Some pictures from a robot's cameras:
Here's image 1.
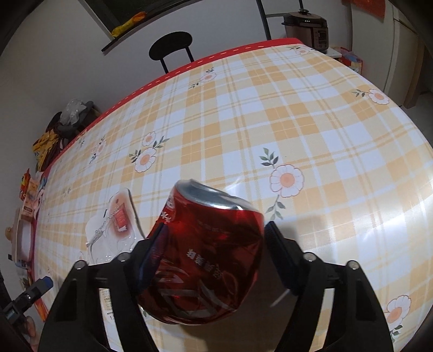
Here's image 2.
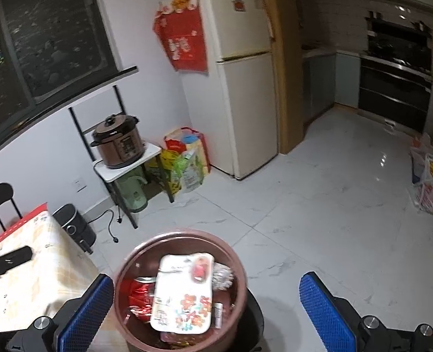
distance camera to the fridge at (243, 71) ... 130 cm
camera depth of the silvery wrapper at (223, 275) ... 40 cm
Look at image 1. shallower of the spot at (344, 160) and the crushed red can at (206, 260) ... The crushed red can at (206, 260)
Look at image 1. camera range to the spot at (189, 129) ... 20 cm
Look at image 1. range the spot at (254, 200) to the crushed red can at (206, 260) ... 7 cm
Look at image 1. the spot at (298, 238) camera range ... 11 cm
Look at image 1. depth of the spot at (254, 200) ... 14 cm
